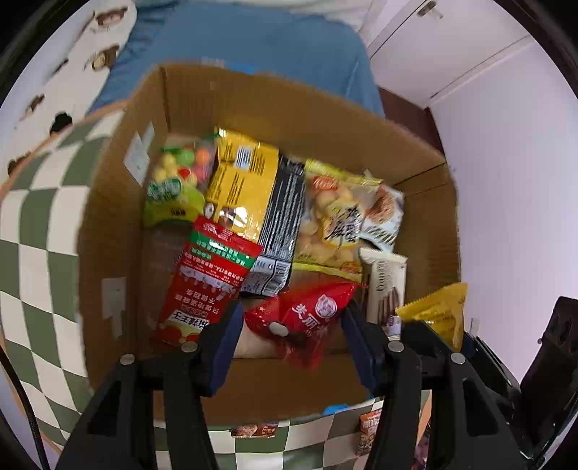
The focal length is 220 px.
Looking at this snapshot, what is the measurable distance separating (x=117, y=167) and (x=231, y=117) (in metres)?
0.11

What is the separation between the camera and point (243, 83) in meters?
0.14

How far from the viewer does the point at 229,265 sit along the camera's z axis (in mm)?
169

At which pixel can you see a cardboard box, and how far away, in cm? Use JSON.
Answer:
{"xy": [115, 203], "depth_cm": 11.7}

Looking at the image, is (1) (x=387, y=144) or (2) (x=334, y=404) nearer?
(2) (x=334, y=404)

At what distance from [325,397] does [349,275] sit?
12.7 centimetres

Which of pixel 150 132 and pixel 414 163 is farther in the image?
pixel 414 163

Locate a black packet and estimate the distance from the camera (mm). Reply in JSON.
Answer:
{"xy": [281, 217], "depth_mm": 196}

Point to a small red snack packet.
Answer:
(307,318)

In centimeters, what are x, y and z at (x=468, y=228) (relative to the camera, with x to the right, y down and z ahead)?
(140.2, -15.3, 135.8)

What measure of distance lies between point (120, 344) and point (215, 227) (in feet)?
0.41

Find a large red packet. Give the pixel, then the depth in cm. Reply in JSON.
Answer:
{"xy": [206, 282], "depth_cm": 16.6}

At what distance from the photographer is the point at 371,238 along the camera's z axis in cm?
24.0

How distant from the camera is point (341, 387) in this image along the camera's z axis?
0.501ft

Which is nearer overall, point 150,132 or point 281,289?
point 150,132

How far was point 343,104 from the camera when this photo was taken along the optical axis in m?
0.16

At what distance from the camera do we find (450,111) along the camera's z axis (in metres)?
1.30

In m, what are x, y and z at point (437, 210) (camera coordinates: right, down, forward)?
(0.185, -0.047, 0.236)

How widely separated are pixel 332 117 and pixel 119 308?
0.781ft

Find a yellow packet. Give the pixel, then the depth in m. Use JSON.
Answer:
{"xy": [242, 181], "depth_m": 0.179}

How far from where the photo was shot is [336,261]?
221 millimetres

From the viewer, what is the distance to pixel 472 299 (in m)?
1.29

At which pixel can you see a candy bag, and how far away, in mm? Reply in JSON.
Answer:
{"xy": [173, 181], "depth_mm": 155}
